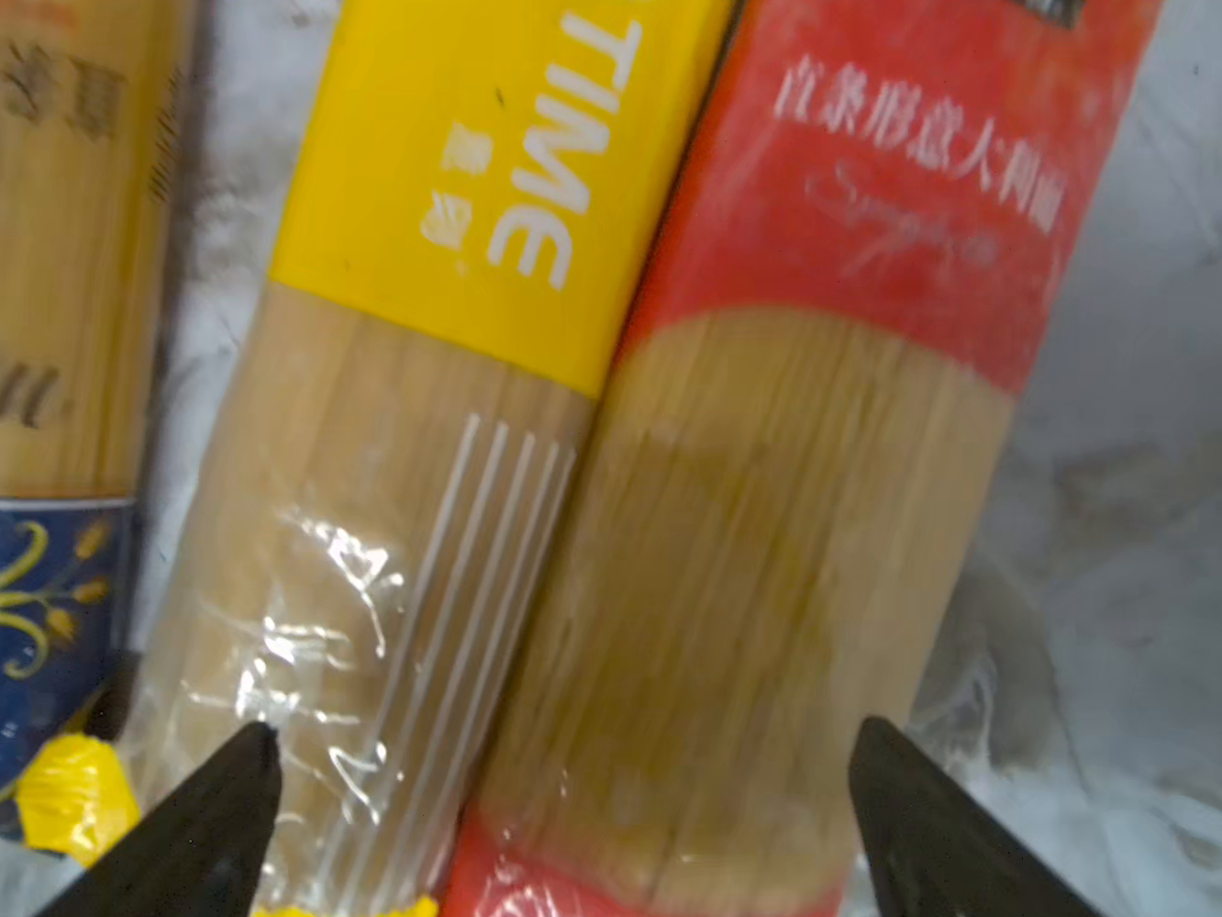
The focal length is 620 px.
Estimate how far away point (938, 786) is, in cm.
7.8
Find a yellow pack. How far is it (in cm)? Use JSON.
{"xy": [522, 55], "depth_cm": 12.1}
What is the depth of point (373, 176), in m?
0.120
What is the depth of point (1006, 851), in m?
0.068
